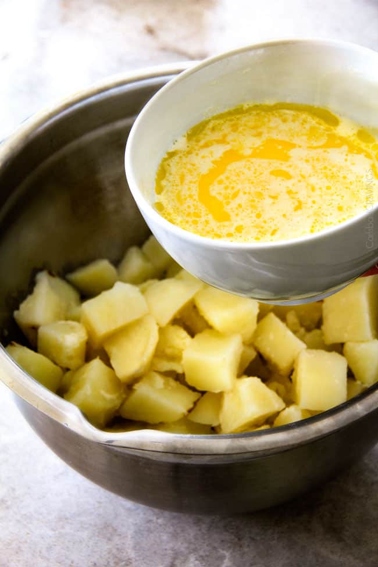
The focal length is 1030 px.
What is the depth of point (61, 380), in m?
0.476
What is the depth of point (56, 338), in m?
0.474
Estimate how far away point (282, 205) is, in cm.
37.4
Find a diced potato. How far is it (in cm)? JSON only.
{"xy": [158, 400], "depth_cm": 45.2}
